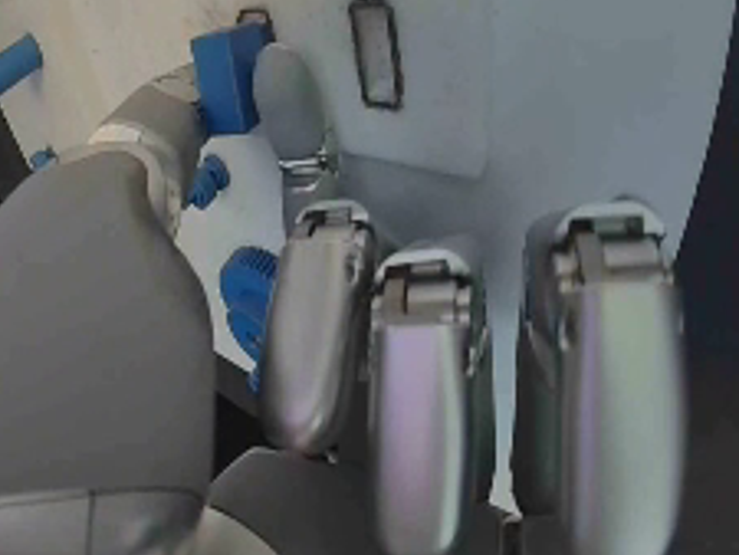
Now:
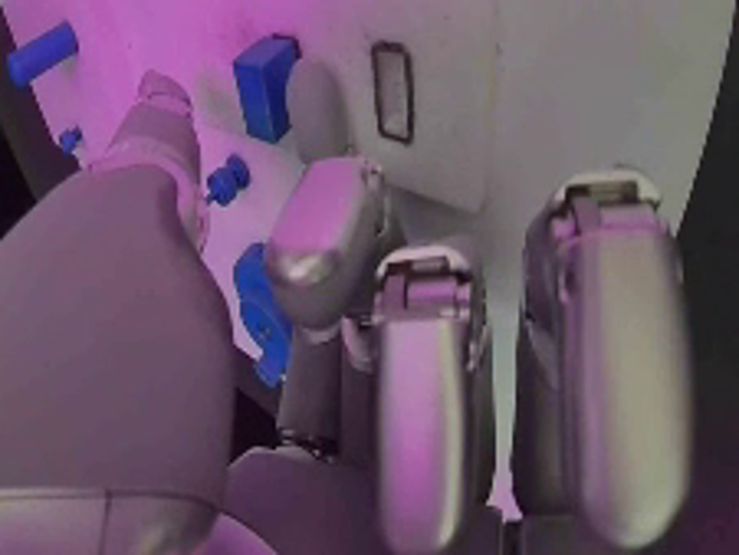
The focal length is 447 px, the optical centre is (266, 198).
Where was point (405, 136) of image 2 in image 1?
[393, 101]
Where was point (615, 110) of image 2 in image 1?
[625, 41]
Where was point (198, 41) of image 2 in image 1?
[163, 31]
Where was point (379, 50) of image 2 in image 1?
[358, 8]
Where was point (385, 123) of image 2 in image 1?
[370, 90]
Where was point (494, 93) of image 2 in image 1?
[489, 40]
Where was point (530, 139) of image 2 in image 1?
[532, 88]
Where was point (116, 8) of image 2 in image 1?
[78, 11]
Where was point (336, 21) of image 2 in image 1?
out of view
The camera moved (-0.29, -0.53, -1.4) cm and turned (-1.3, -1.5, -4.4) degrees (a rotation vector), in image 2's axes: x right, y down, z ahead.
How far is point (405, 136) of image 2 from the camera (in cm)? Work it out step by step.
Same point in image 1: (393, 101)
Lens distortion: too large to triangulate
Depth ≈ 12.1 cm
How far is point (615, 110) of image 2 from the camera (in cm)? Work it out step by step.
Same point in image 1: (625, 41)
Lens distortion: too large to triangulate
Depth ≈ 8.4 cm
